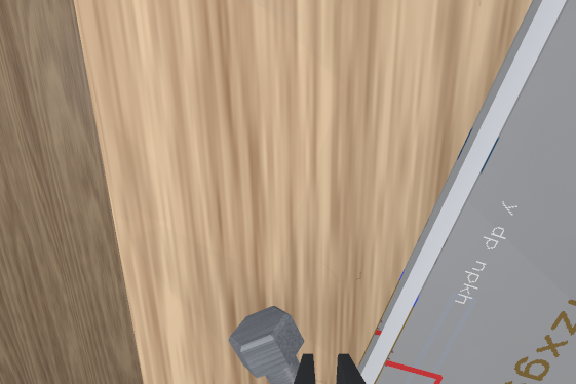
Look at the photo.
* **the bolt at <272, 356> left-right offset from the gripper axis:** 0.6 in to the left
* **the spot at pixel <511, 181> left/right of gripper:** Right
* **side offset from the fingertips to the spot at pixel <246, 100>:** 0.8 in to the left
* **the bolt at <272, 356> approach depth from the fingertips:** 0.4 in
